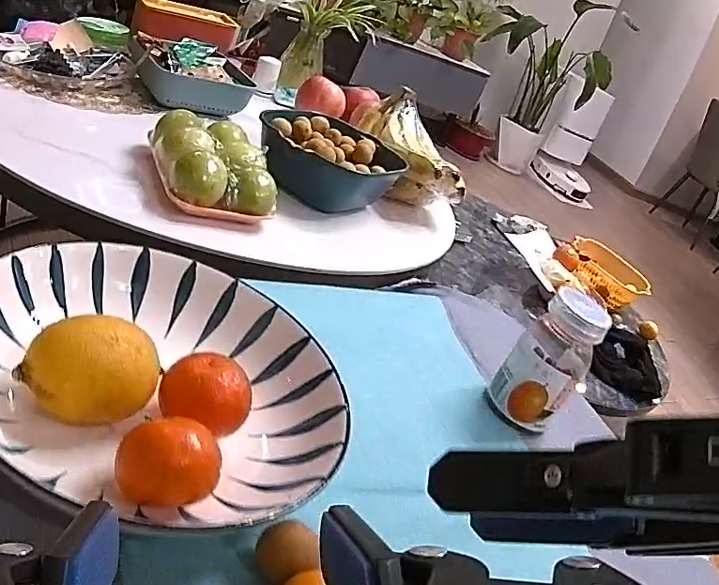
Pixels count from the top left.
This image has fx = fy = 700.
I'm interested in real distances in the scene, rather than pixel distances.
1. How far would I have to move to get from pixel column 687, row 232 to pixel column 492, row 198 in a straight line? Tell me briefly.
Estimated: 84 inches.
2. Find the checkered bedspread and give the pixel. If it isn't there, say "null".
null
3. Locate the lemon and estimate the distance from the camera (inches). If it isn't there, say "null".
column 90, row 369, 10 inches
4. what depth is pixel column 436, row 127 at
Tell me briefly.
Around 127 inches.
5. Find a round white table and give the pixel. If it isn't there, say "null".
column 74, row 169
